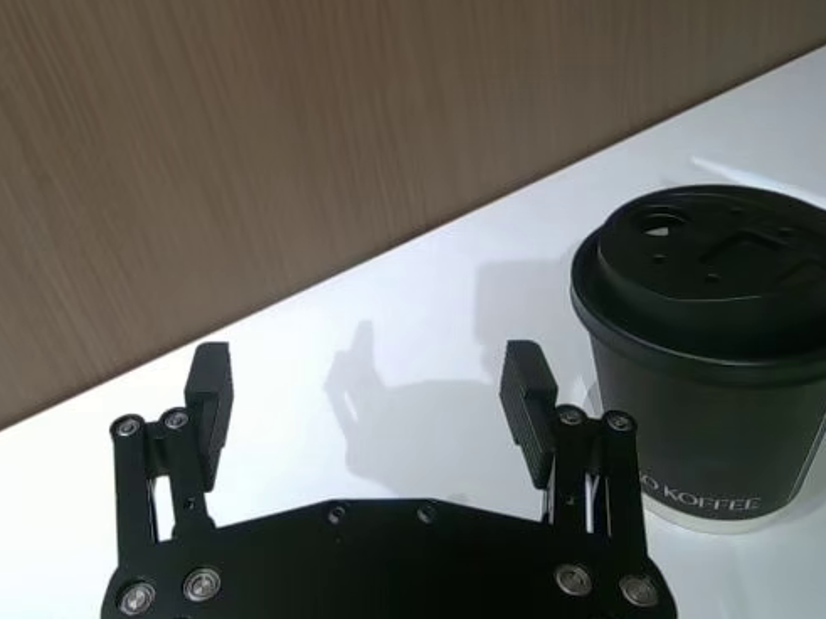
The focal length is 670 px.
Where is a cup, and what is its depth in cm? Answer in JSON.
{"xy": [727, 303], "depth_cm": 18.1}
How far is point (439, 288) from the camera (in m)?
0.389
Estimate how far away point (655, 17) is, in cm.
47.3
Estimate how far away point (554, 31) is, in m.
0.437
